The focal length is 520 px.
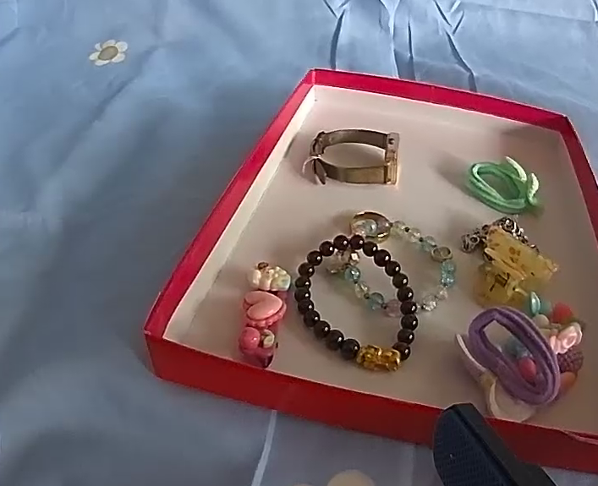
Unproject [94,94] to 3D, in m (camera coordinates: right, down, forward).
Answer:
(-0.199, -0.150, 0.475)

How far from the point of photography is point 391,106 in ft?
1.306

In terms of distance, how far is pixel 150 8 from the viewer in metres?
0.553

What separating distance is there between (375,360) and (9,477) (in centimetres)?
16.1

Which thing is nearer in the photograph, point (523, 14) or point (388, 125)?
point (388, 125)

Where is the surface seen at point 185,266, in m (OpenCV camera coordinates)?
(-0.049, 0.010, 0.222)

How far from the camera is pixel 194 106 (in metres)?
0.444

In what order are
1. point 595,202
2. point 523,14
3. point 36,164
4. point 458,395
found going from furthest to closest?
point 523,14
point 36,164
point 595,202
point 458,395

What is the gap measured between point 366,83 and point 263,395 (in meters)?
0.282

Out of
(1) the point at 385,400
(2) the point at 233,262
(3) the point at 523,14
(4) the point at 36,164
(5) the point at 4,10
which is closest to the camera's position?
(1) the point at 385,400

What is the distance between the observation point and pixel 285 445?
19.0cm

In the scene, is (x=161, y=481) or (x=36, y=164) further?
(x=36, y=164)

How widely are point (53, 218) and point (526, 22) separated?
1.755 feet

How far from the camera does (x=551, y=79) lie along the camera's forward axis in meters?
0.468

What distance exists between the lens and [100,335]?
0.237 meters

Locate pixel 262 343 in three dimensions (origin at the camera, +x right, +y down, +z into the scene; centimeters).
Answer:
(-1.4, 4.1, 20.9)

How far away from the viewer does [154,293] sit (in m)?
0.260

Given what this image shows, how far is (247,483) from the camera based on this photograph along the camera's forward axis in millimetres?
178

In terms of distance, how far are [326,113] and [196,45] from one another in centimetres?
22.9

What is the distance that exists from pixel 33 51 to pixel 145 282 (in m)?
0.463

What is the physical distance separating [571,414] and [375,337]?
0.096 m

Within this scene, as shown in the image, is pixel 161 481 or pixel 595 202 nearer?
pixel 161 481

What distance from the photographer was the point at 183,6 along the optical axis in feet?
1.794
